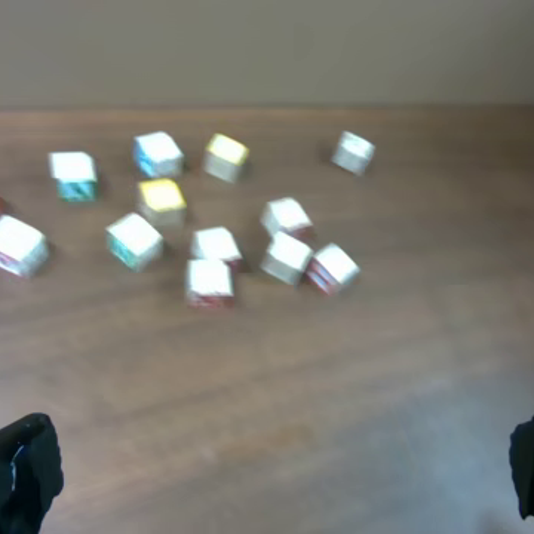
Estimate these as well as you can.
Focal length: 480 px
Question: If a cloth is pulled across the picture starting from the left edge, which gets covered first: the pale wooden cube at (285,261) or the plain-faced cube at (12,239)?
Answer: the plain-faced cube

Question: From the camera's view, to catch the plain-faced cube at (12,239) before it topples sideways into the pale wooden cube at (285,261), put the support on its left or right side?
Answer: right

